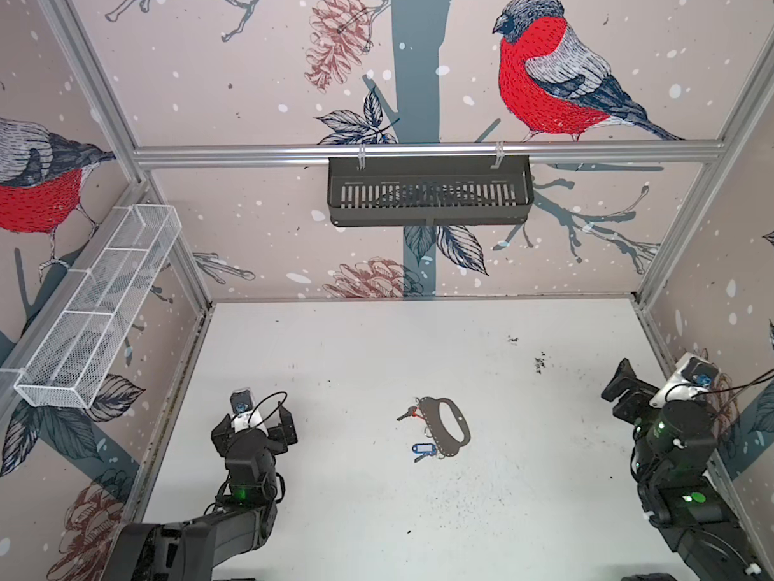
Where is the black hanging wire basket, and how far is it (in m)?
(398, 191), 1.107 m
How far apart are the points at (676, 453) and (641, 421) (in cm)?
10.7
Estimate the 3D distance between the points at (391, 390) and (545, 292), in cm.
54.5
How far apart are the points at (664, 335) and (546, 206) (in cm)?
47.3
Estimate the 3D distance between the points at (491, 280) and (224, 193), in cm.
70.0
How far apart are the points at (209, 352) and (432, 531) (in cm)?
69.5
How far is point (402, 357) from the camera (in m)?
1.125
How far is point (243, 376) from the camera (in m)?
1.108
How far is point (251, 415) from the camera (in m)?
0.766
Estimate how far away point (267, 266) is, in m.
1.223
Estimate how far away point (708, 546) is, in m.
0.521
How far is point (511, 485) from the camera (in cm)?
91.4
